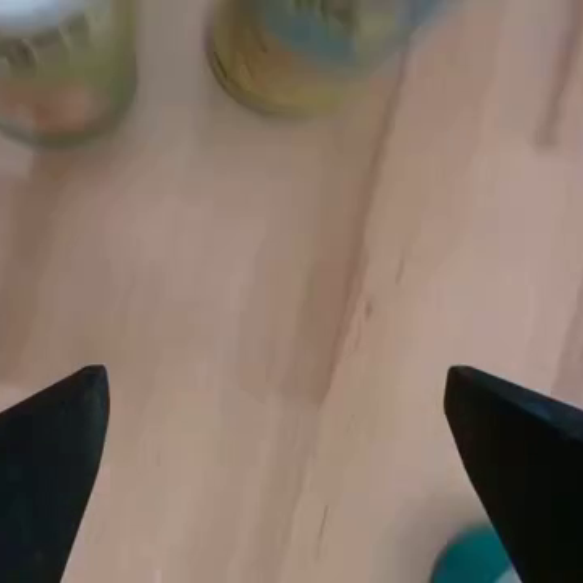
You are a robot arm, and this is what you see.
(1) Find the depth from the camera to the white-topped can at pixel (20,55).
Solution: 4.8 in
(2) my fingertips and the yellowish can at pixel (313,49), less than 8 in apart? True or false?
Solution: true
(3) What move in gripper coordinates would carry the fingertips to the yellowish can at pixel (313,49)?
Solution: 0.5 in right, 2.7 in up, 3.1 in forward
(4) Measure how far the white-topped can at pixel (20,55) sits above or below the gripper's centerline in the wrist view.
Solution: 2.6 in up
